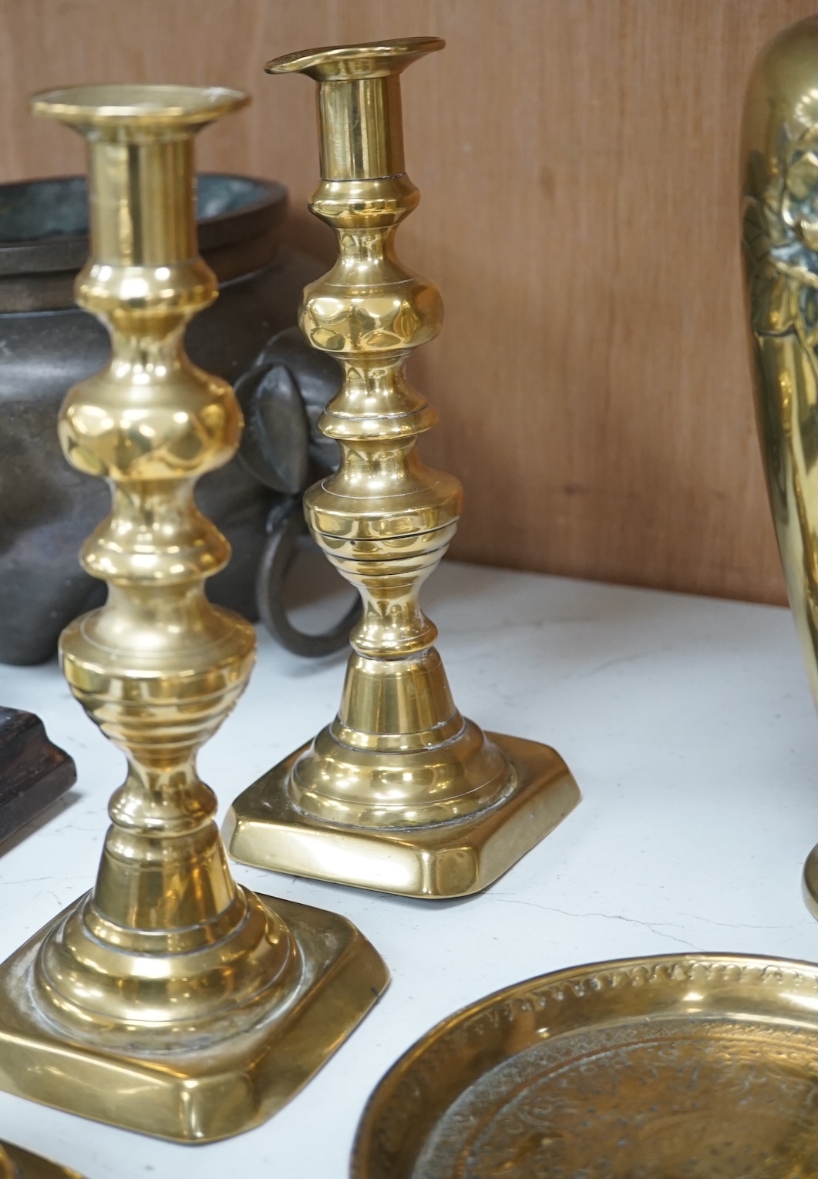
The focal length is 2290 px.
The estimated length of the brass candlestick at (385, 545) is 260 mm.
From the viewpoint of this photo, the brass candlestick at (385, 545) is 699 mm away.
